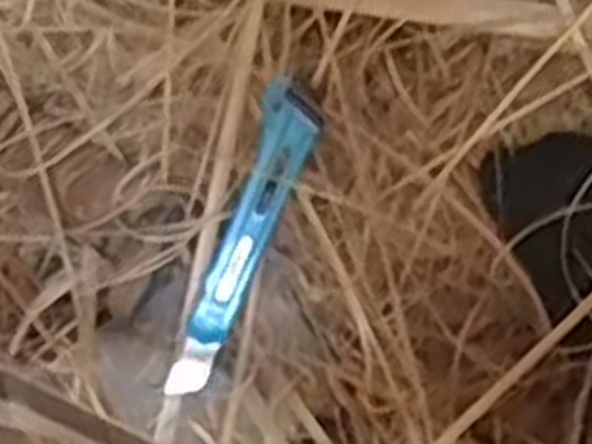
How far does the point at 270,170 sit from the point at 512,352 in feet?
0.588

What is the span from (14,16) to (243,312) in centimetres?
22.9

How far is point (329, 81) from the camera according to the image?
0.660 meters

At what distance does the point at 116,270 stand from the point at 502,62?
0.800 ft

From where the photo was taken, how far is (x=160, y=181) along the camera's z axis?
67.7cm

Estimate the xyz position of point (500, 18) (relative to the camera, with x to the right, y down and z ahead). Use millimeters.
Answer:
(105, -105, 654)

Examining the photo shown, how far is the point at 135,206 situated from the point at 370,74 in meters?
0.145

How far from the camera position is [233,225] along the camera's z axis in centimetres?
66.3

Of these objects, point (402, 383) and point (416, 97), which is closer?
point (402, 383)

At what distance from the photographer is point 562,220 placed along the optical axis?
0.682 m

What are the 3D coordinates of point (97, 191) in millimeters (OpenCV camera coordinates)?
(-108, -17, 696)

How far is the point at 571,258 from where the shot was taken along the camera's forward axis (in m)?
0.666

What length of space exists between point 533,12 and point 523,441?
22.9 cm

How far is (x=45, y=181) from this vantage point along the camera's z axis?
690 mm

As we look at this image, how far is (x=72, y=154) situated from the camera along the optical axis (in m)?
0.702

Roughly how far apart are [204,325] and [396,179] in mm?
141

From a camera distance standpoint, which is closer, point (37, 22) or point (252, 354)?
point (252, 354)

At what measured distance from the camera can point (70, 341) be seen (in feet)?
2.254

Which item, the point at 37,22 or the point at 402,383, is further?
the point at 37,22

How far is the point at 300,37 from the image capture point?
68.0 centimetres

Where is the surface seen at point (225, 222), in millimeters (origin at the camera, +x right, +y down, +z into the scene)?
(-37, 0, 667)
